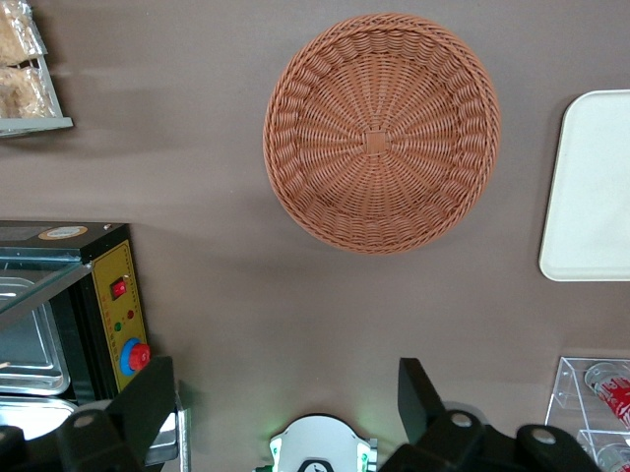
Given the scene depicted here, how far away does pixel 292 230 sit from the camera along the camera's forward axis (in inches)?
22.89

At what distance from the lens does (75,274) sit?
0.47 metres

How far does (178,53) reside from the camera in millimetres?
510

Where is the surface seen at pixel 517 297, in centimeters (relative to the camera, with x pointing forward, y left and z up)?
(59.0, -31.0, -8.8)

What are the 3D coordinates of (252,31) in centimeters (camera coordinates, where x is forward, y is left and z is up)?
(49.5, 8.5, 27.3)

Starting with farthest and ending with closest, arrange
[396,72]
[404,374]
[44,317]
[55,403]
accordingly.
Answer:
[55,403] → [44,317] → [396,72] → [404,374]

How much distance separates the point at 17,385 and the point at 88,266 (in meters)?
0.24

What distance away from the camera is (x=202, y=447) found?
2.448ft

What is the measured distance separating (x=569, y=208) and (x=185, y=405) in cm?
72.3

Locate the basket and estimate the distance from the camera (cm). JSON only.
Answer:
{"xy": [382, 133], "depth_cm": 51.4}

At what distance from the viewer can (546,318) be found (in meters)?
0.60

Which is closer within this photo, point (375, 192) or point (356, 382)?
point (375, 192)

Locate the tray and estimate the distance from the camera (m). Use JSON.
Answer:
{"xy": [591, 197], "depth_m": 0.531}

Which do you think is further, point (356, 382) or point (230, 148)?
point (356, 382)

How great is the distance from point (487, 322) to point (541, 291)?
93 millimetres

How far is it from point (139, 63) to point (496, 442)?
58.9 centimetres

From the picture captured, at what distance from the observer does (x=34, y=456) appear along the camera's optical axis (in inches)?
3.84

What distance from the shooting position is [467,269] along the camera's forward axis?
58.2cm

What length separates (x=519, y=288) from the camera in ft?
1.92
